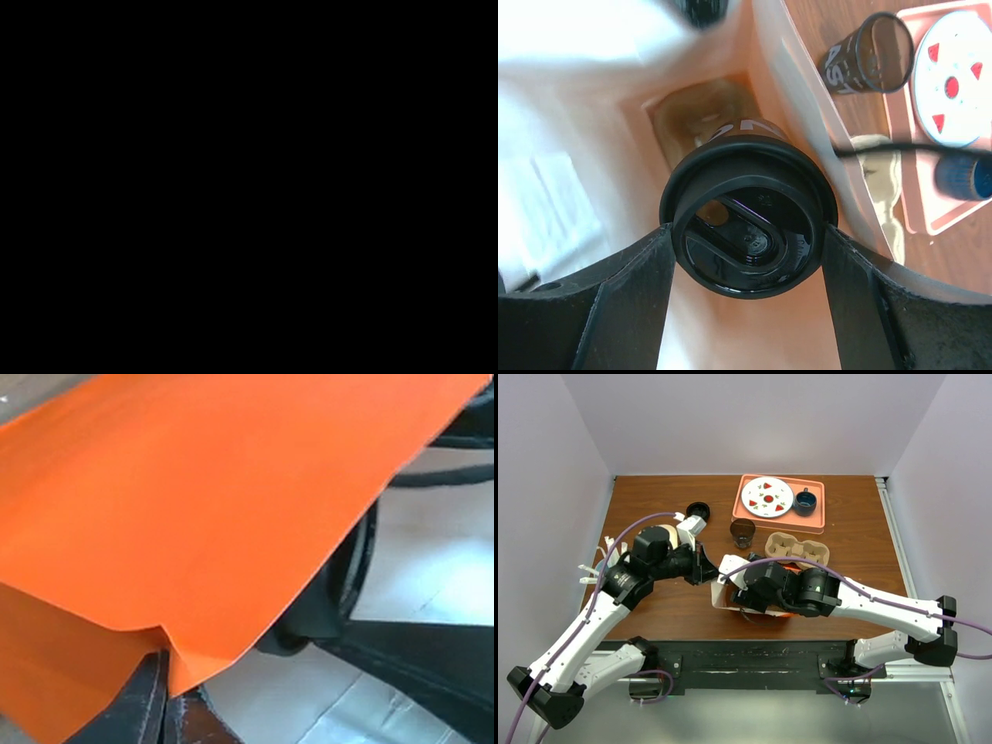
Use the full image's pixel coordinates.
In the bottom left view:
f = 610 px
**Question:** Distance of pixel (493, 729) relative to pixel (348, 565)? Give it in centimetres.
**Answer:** 7.2 cm

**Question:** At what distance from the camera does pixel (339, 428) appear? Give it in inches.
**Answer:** 7.5 in

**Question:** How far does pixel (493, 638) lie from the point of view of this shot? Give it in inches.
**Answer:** 8.5 in

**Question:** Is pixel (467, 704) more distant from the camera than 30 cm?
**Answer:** Nope

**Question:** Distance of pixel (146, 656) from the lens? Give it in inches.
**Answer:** 5.5 in

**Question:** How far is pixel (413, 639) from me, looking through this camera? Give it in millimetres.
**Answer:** 216 mm

